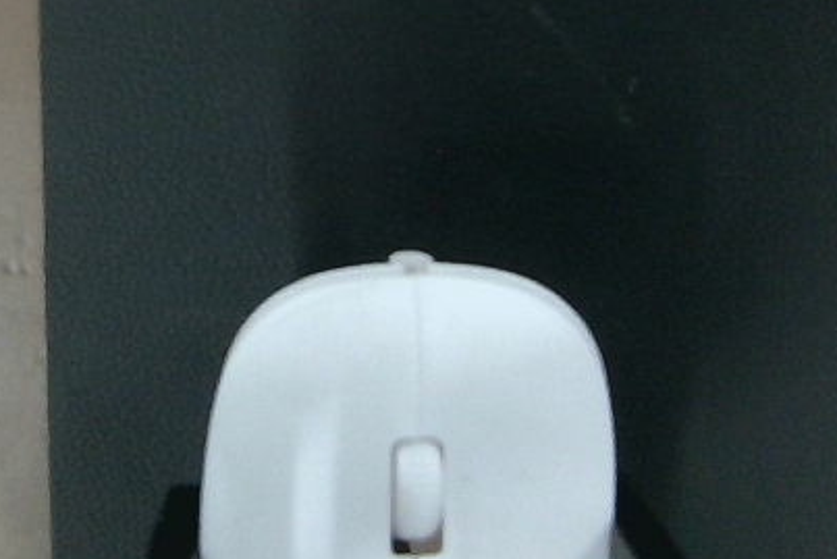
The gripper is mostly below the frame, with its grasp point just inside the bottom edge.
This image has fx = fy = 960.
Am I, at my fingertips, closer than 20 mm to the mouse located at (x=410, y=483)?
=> No.
